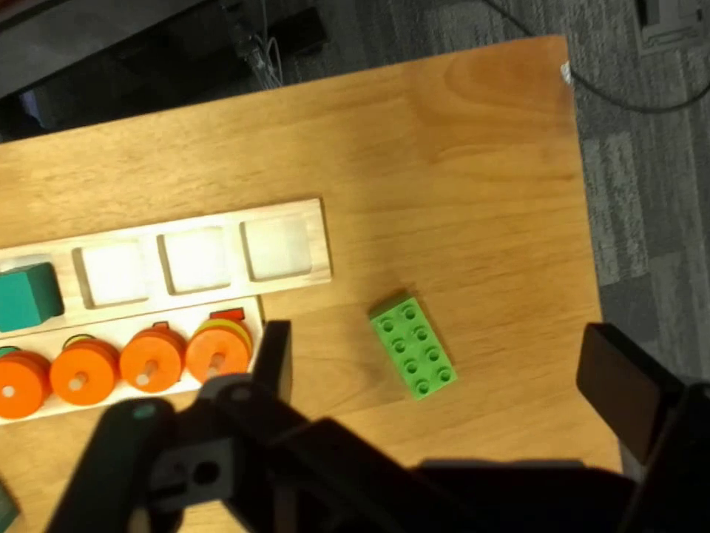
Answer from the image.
> Do you know how wide the studded brick at column 413, row 347 is? Reply in plain English.
I'd put it at 1.3 inches.
> how long the studded brick at column 413, row 347 is? Reply in plain English.
It comes to about 2.7 inches.
> which is deeper the tabletop at column 489, row 163 or the green block at column 21, row 297
Reply in plain English.
The tabletop is further.
